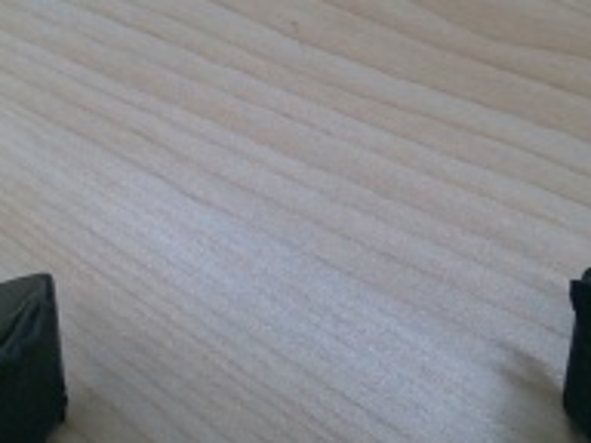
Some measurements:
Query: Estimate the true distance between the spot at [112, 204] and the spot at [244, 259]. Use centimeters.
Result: It comes to 2.7 cm.
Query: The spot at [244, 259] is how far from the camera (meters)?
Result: The depth is 0.116 m.
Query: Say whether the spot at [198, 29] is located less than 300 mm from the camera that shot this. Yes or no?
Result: yes
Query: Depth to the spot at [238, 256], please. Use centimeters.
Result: Looks like 11.7 cm.
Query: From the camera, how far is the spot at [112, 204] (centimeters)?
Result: Roughly 12.1 cm from the viewpoint.
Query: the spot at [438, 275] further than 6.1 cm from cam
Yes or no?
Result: yes
